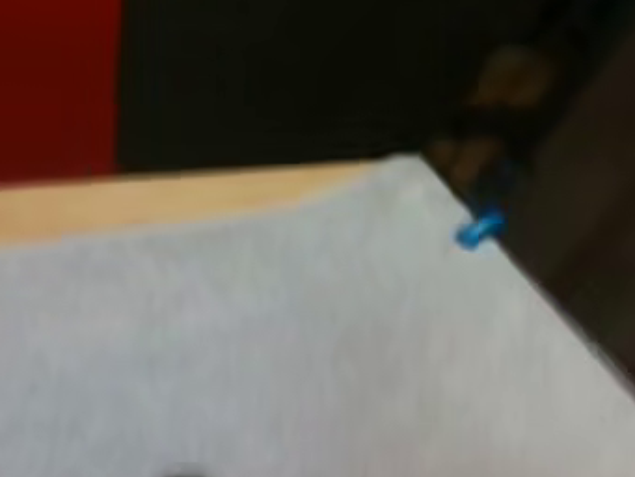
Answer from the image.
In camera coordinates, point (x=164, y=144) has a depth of 1403 millimeters.
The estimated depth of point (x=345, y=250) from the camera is 516 millimeters.
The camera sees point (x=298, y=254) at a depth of 500 millimeters.
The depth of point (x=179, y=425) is 417 millimeters.
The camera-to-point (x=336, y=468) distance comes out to 435 millimeters.
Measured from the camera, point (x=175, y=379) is 429 millimeters away.
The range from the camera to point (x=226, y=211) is 498 millimeters.
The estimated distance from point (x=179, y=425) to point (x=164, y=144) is 1011 millimeters.
